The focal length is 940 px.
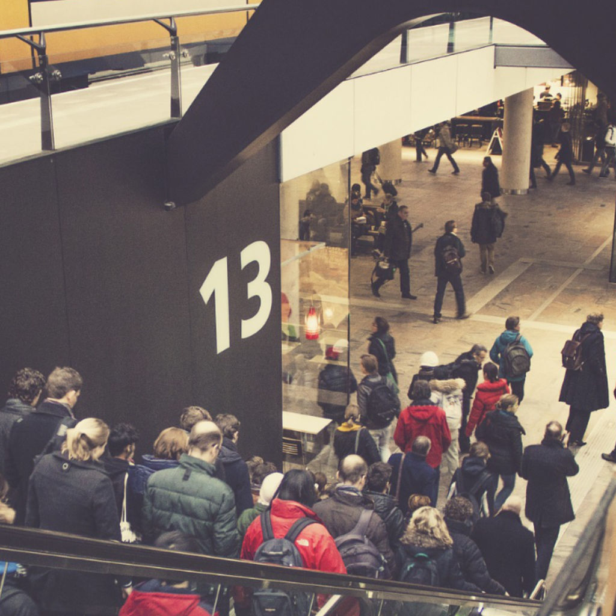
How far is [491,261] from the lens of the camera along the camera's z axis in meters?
17.4

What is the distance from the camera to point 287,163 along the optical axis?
9281 millimetres

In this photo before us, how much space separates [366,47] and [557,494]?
412 centimetres

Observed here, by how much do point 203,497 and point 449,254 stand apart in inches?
392

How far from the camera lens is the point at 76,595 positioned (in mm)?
2805

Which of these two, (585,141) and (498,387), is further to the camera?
(585,141)

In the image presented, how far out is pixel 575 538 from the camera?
1.79 metres

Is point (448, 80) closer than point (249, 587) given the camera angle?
No

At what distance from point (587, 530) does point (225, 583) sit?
1854mm

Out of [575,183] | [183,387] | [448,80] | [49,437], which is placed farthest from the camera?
[575,183]

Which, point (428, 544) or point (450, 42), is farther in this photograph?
point (450, 42)

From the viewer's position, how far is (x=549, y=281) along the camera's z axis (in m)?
17.0

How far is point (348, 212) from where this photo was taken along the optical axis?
36.1 ft

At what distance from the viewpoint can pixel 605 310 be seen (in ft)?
50.4

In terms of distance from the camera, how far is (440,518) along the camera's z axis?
17.8 feet

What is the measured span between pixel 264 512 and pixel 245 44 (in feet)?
11.2

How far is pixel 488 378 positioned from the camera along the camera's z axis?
9.41m

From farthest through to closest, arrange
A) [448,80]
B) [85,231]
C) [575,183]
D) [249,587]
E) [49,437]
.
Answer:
[575,183] > [448,80] > [85,231] > [49,437] > [249,587]

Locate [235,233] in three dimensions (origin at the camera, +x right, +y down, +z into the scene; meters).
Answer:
(-0.68, -0.69, 8.76)

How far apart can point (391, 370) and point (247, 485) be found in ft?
16.0

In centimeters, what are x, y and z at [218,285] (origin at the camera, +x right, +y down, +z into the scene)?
(-82, -21, 858)

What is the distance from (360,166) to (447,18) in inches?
457

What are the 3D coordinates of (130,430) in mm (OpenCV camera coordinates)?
(-1004, 691, 5297)
